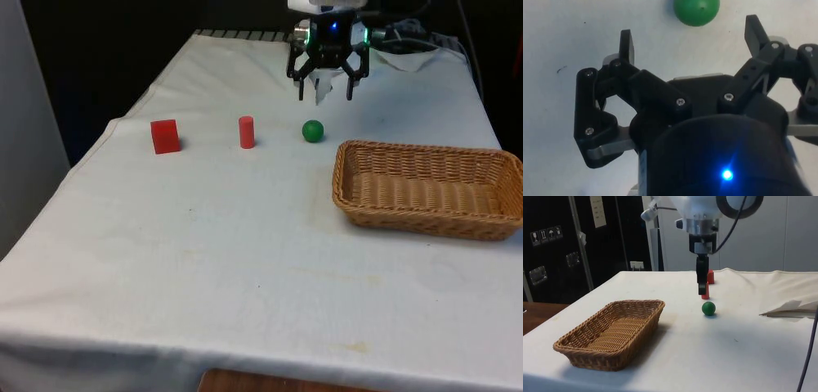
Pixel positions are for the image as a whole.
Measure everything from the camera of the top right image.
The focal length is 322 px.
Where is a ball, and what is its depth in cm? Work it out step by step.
Position in the image: (696, 3)
Edge pixels: (673, 3), (719, 3)
Span in the image = 719 - 673 = 46 px
Actual span: about 4.4 cm
Depth = focal length * actual span / span in the image = 322 * 4.4 / 46 = 30.8 cm
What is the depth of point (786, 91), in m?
0.42
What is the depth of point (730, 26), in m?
0.36
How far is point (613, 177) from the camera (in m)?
0.51
